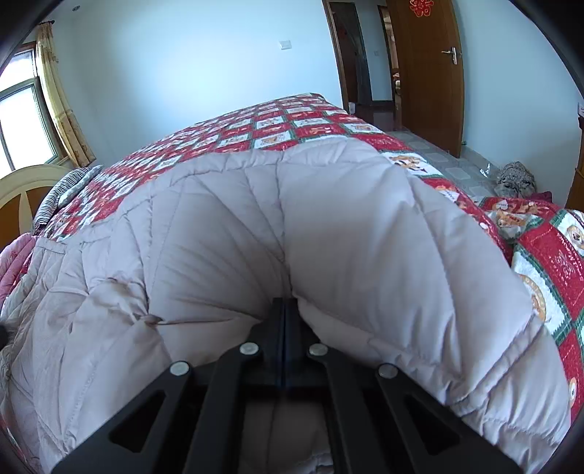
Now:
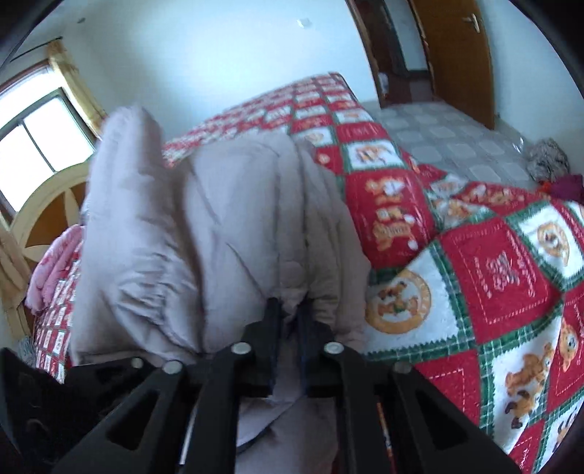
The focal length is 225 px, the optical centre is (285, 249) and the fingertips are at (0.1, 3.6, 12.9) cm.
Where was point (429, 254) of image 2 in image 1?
[521, 256]
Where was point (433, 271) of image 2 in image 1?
[533, 270]
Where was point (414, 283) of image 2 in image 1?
[527, 283]
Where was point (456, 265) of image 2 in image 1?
[542, 263]
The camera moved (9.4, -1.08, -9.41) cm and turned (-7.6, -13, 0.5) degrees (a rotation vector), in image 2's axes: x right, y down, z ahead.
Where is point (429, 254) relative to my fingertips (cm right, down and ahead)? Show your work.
Match in image 1: (521, 256)
Lens distortion: too large to triangulate
Depth: about 15.1 cm
Right of the camera: about 11.3 cm
Down from the camera: about 0.4 cm
Offset = (right, down, depth) - fingertips = (11.3, 0.4, 15.1) - (0.1, 3.6, 12.9) = (11.2, -3.2, 2.2) cm
Between the fingers? no
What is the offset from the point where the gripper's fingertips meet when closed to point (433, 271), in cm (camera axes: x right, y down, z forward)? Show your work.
Match in image 1: (533, 270)
Lens distortion: too large to triangulate
Depth: about 14.0 cm
Right of the camera: about 11.0 cm
Down from the camera: about 1.6 cm
Offset = (right, down, depth) - fingertips = (11.0, 1.6, 14.0) - (0.1, 3.6, 12.9) = (10.9, -2.0, 1.1) cm
Between the fingers? no
